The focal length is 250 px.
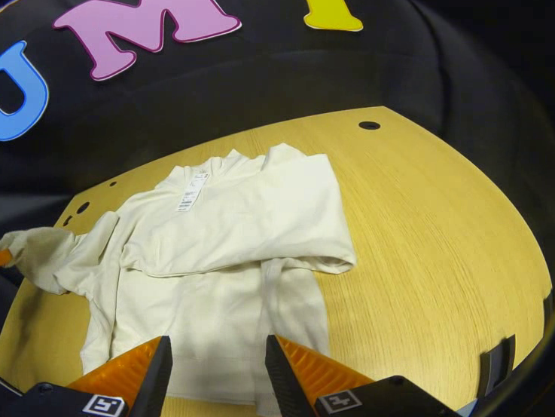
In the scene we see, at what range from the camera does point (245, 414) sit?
153 mm

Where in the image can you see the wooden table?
[441, 245]

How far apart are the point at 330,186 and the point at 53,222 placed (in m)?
0.90

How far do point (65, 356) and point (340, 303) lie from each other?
1.411 feet

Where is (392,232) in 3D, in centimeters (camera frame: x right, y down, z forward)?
(15.9, 3.1, 30.0)

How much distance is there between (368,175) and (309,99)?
1.101 ft

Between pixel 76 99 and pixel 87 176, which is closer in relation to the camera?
pixel 76 99

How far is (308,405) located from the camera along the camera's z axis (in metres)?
0.06

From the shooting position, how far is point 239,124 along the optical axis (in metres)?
0.62

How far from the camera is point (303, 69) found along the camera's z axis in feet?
1.71

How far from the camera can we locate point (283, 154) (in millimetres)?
389

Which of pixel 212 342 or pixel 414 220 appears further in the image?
pixel 414 220

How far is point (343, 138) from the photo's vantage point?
0.52 metres

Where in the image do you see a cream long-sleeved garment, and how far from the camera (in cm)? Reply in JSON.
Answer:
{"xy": [216, 260], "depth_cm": 29.4}

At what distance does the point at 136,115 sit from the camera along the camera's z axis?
49.0cm

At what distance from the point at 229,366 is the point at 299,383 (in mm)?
161

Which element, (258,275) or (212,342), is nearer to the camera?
(212,342)

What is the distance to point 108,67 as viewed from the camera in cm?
35.3

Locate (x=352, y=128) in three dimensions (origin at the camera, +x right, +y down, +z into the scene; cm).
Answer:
(19.5, -22.2, 55.1)
